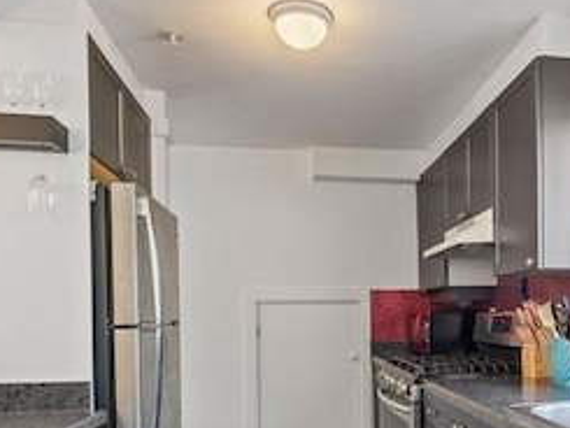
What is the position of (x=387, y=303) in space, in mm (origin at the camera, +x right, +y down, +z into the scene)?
(741, 643, 4262)

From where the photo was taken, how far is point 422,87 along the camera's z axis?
3.15 metres

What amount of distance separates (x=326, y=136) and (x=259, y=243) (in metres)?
0.85

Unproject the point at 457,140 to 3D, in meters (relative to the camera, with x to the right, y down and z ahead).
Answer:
(0.97, -0.40, 3.39)

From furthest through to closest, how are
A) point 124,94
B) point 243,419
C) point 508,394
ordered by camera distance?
point 243,419 → point 124,94 → point 508,394

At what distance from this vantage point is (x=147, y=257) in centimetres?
239

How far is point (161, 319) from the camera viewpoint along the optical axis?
2.54m

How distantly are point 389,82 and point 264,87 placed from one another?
63cm

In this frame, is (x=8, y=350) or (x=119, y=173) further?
(x=119, y=173)

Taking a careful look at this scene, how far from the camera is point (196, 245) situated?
4.29m

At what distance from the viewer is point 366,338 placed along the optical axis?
4.23m

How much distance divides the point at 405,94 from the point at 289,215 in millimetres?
1386

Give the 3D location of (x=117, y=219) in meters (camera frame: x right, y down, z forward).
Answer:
(-0.54, 0.04, 2.28)

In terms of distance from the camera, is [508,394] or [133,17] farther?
[133,17]

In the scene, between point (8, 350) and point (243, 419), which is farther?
point (243, 419)

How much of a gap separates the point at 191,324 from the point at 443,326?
166cm

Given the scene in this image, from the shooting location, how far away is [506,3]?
89.3 inches

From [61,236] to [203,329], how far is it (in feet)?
6.61

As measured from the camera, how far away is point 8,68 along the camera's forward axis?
2416mm

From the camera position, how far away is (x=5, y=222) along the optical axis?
2313 millimetres

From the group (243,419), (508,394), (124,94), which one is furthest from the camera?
(243,419)

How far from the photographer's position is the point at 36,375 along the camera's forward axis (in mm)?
2231

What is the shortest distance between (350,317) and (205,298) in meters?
0.97
